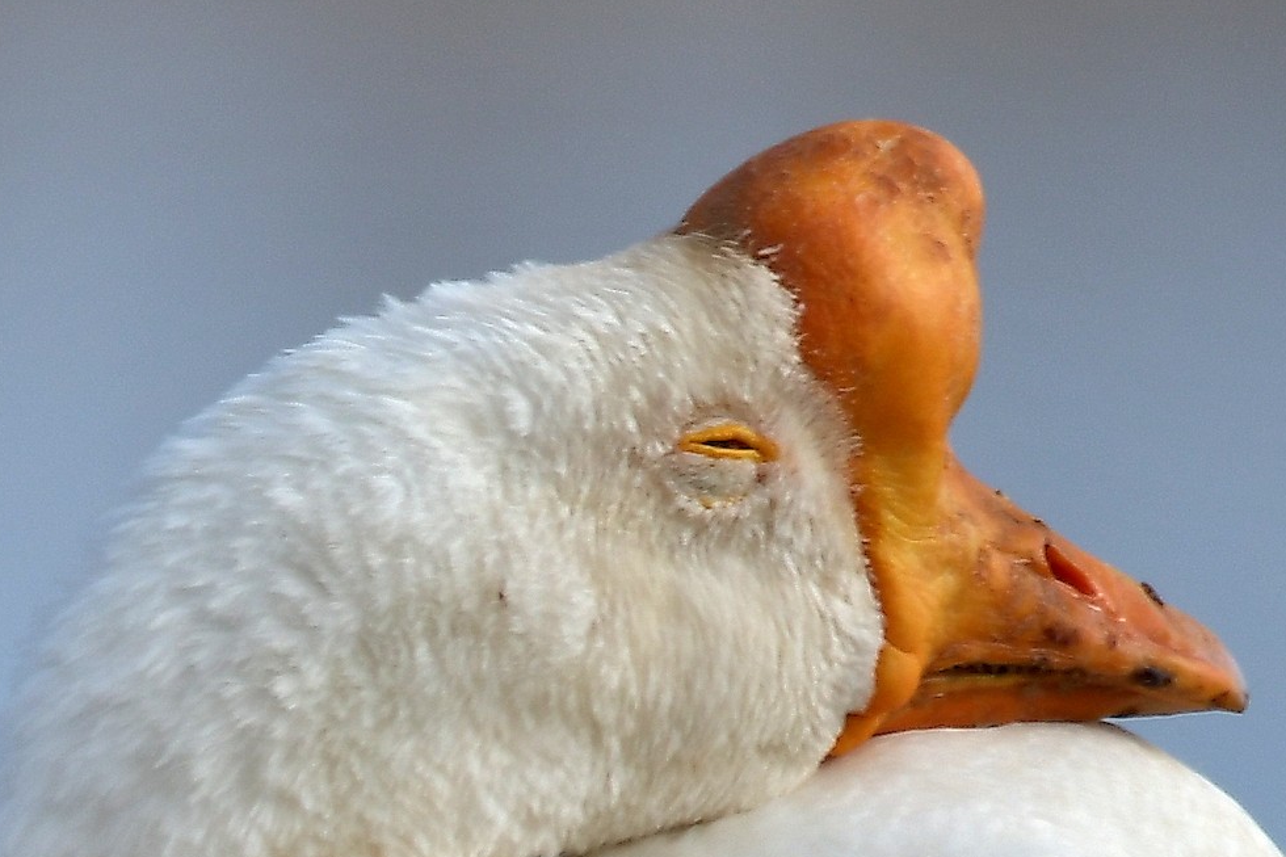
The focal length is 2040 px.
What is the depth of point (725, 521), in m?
0.34
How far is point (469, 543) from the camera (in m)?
0.32
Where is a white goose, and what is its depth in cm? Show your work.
Position in the image: (627, 727)
Edge pixels: (13, 727), (1242, 700)
Apparent span = sqrt((1242 - 13)**2 + (727 - 700)**2) = 1229 px
True span ~ 20.0 cm
Depth = focal length * true span / apparent span = 2040 * 20.0 / 1229 = 33.2 cm
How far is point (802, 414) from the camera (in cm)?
35.1
